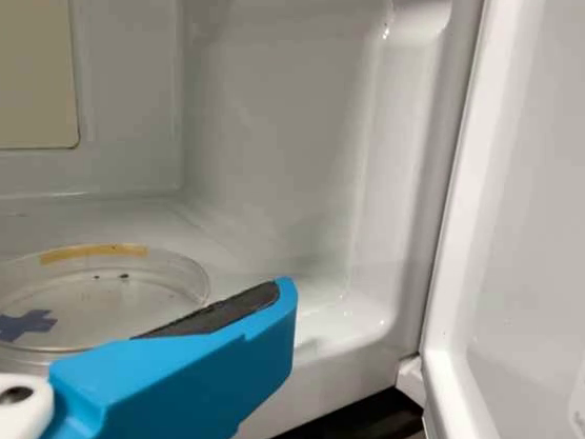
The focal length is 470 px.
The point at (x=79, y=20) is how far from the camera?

33.8 cm

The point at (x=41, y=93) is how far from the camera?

33.9 cm

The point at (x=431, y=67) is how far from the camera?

19.3 cm

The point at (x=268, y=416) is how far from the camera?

19.0 cm

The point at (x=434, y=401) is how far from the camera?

17.4 cm

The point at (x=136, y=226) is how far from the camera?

33.8 cm

